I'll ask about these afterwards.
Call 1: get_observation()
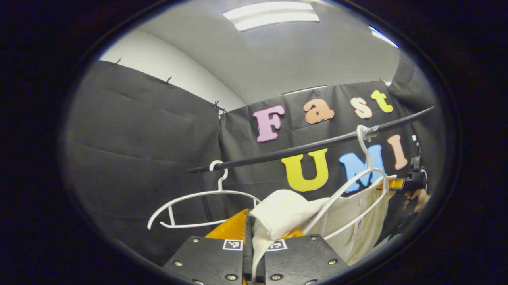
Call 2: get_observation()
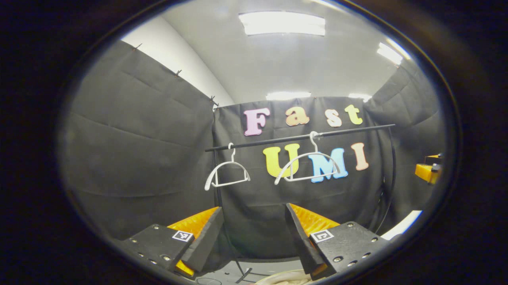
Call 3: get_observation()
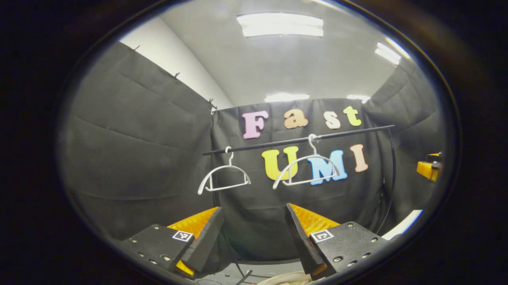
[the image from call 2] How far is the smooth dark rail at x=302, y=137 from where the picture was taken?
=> 48.6 centimeters
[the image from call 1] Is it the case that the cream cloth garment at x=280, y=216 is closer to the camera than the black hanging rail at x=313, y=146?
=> Yes
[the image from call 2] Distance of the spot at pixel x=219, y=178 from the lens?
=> 108.5 centimeters
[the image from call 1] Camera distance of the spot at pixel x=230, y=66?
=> 182.3 centimeters
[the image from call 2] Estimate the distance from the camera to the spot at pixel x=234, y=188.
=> 102.4 centimeters
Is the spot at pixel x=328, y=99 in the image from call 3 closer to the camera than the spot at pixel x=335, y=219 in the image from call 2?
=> No
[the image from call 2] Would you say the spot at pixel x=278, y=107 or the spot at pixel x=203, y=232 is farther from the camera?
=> The spot at pixel x=278, y=107
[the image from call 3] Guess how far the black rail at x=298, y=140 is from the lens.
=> 48.4 centimeters
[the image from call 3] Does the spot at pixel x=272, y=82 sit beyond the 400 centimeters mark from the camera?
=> No
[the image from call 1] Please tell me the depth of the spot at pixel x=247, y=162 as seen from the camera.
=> 29.6 centimeters
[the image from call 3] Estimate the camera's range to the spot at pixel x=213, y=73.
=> 207.7 centimeters
